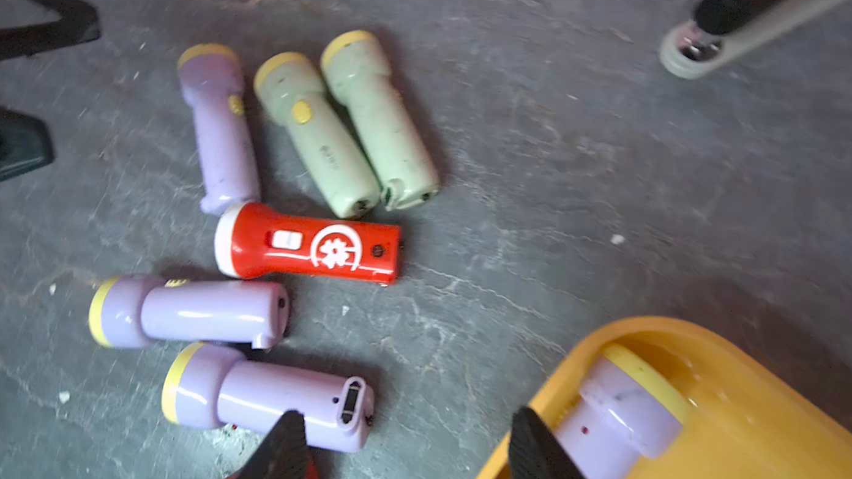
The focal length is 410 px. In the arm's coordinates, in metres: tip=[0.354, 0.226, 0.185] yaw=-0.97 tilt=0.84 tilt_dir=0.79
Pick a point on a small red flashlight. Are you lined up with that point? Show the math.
Small red flashlight: at (264, 240)
Going straight down, the gripper lands at: (462, 395)
Offset right in the image ≈ -0.117 m
Offset up in the image ≈ 0.085 m
Image right, in the arm's axes = (cos(yaw), sin(yaw)) = (cos(-0.97), sin(-0.97)) = (0.565, -0.825)
Image up, in the arm's axes = (-sin(yaw), cos(yaw)) = (0.825, 0.565)
Move = offset right × image right + offset up × image up = -0.117 × (0.565, -0.825) + 0.085 × (0.825, 0.565) = (0.004, 0.145) m
New position = tip + move = (0.354, 0.226) + (0.004, 0.145) = (0.358, 0.371) m
Distance to move = √(0.004² + 0.145²) = 0.145 m
Lined up (within 0.02 m)? 0.145 ≥ 0.02, so no
